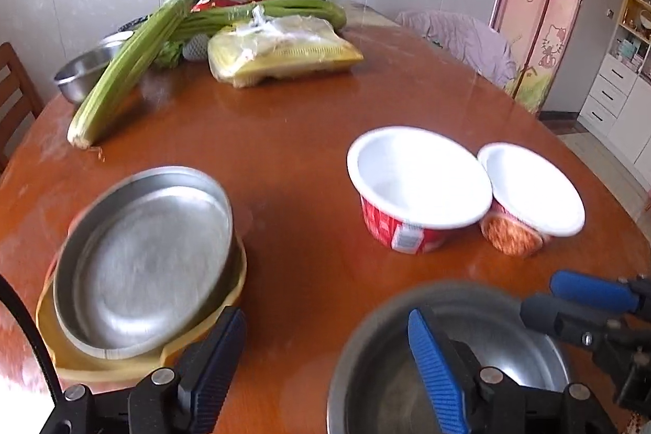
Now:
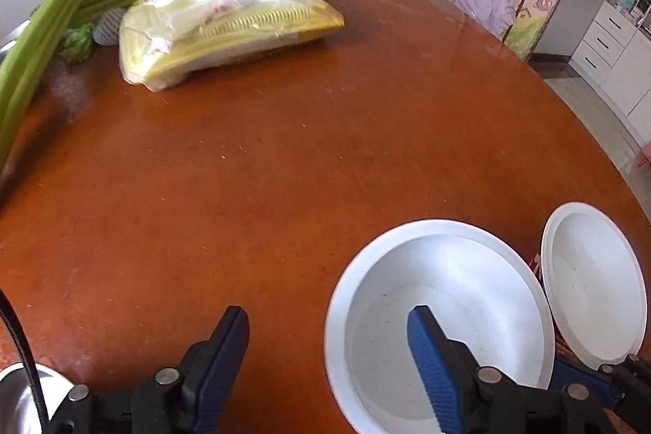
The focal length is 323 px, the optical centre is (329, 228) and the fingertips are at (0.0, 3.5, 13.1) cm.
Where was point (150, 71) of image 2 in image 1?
[239, 70]
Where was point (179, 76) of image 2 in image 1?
[255, 79]
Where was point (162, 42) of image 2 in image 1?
[249, 52]
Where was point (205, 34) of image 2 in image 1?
[275, 54]
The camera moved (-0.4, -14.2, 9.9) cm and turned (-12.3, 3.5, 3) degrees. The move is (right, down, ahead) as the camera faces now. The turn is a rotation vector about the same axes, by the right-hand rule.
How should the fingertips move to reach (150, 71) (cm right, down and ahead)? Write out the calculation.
Match in image 1: (239, 70)
Lens distortion: large, but it has little effect on this depth
Without the rotation = (239, 70) rotated by (12.3, -3.5, -3) degrees = (191, -26)
Shift in y = -26 - 71 = -97 px
Pixels from centre = -26 - 228 = -254 px
Depth = (focal length * move down - pixels from centre * move ahead) / shift = (323 * (-14.2) - (-254) * 9.9) / (-97) = (-4586.6 - (-2514.6)) / (-97) = -2072 / (-97) = 21.4 cm
Right of the camera ≈ -14.9 cm
Down from the camera ≈ -13.0 cm
Offset = (right, down, depth) - fingertips = (-14.9, -13.0, 21.4) - (0.0, 3.5, 13.1) = (-14.9, -16.5, 8.3) cm
Is that point where the fingertips would close? no
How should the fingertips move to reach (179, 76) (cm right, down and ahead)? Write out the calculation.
Match in image 1: (255, 79)
Lens distortion: large, but it has little effect on this depth
Without the rotation = (255, 79) rotated by (12.3, -3.5, -3) degrees = (211, -14)
Shift in y = -14 - 76 = -90 px
Pixels from centre = -14 - 228 = -242 px
Depth = (focal length * move down - pixels from centre * move ahead) / shift = (323 * (-14.2) - (-242) * 9.9) / (-90) = (-4586.6 - (-2395.8)) / (-90) = -2190.8 / (-90) = 24.3 cm
Right of the camera ≈ -13.5 cm
Down from the camera ≈ -13.7 cm
Offset = (right, down, depth) - fingertips = (-13.5, -13.7, 24.3) - (0.0, 3.5, 13.1) = (-13.5, -17.2, 11.2) cm
Is that point where the fingertips would close? no
